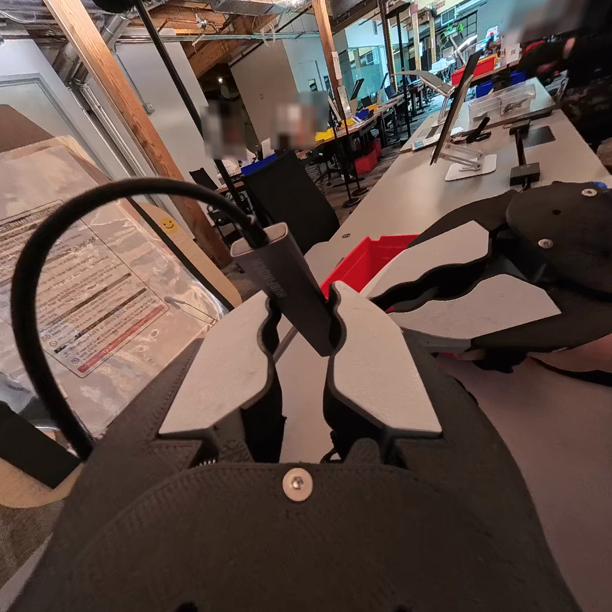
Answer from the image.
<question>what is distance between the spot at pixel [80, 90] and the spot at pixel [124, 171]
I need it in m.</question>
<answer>Somewhere around 1.137 m.</answer>
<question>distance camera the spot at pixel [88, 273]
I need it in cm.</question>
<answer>Roughly 31.7 cm.</answer>
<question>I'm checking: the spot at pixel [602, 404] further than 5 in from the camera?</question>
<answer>Yes</answer>
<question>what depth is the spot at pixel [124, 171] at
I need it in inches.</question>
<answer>Depth: 135.3 in.</answer>
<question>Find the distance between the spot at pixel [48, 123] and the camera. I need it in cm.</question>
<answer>Looks like 285.9 cm.</answer>
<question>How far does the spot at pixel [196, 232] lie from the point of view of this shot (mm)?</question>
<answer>2945 mm, roughly.</answer>
